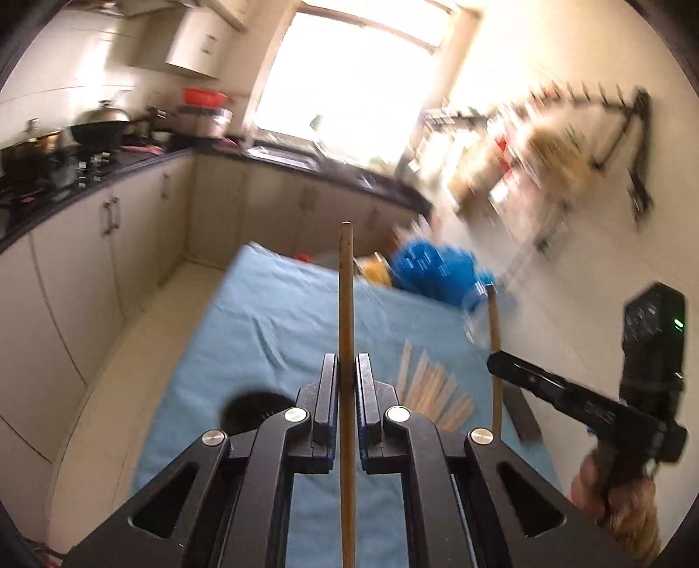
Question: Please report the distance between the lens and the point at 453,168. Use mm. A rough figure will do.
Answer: 1249

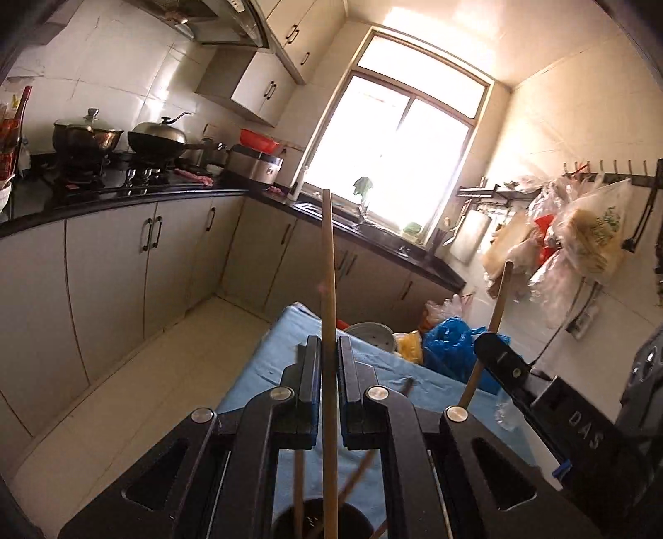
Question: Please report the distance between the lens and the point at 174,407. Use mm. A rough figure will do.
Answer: 806

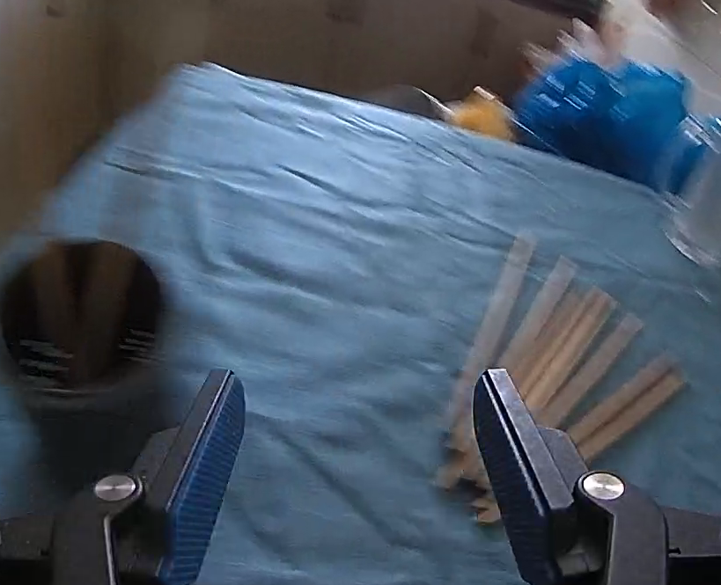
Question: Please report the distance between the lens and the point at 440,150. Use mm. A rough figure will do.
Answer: 558

